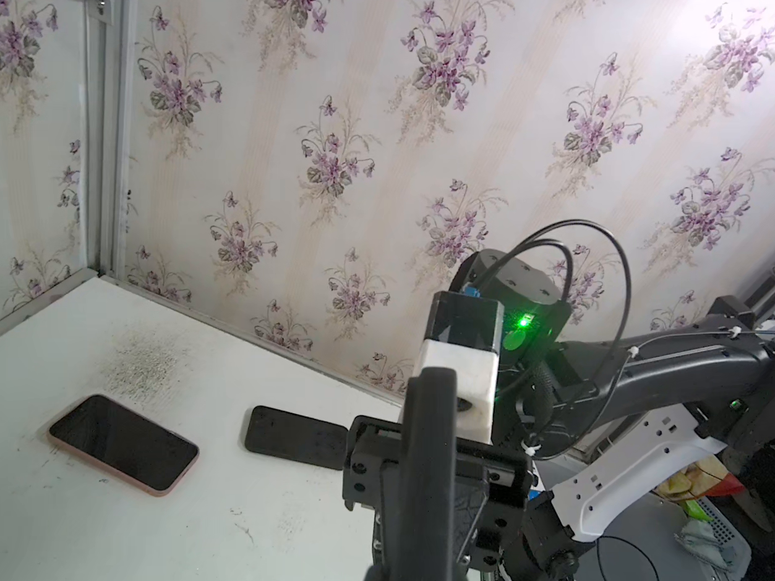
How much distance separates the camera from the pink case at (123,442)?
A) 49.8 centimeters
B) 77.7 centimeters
A
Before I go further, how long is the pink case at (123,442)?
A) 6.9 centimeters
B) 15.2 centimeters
B
